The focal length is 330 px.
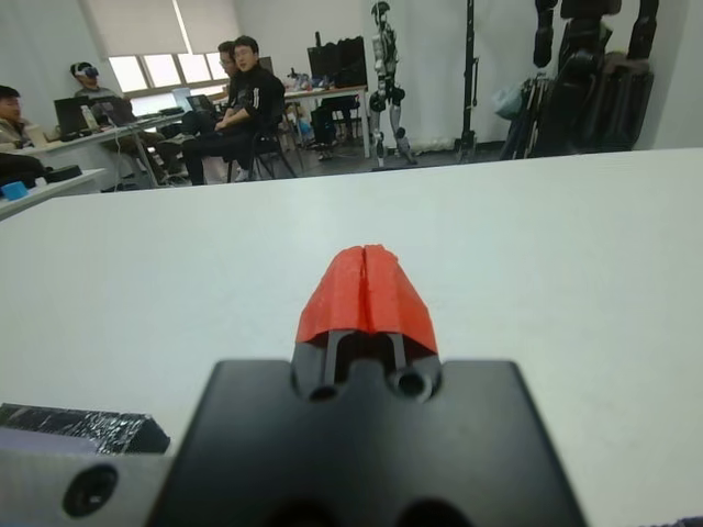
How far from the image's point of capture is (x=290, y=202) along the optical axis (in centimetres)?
52.3

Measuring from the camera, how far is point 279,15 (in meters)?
3.356

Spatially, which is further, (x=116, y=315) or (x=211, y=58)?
(x=211, y=58)

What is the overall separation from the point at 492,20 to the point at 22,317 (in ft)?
10.775

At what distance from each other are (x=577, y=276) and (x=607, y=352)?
9.1 cm

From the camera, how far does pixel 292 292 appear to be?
303 millimetres

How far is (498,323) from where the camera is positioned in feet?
0.776

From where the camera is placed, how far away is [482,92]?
9.100 ft

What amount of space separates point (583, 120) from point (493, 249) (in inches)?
79.64

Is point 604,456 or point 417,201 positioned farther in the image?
point 417,201

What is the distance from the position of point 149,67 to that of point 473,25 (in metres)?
3.002

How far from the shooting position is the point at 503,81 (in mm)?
2701

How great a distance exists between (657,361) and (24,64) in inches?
142.03

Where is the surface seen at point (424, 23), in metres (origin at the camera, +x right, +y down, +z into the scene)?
(0.489, -2.048, 2.552)

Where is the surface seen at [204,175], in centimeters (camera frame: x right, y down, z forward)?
(-126.7, -88.1, 263.6)

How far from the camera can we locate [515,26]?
2.487 metres

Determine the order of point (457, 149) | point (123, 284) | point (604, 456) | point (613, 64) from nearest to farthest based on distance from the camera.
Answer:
point (604, 456) < point (123, 284) < point (613, 64) < point (457, 149)

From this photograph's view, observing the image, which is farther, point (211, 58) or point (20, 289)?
point (211, 58)

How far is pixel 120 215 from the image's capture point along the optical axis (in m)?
0.566

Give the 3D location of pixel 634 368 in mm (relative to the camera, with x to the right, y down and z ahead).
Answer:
(159, 49, 190)

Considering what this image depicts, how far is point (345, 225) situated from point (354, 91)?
293.3 cm

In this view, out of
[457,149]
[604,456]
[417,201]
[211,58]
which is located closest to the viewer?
[604,456]

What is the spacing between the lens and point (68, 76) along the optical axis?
2.488 metres
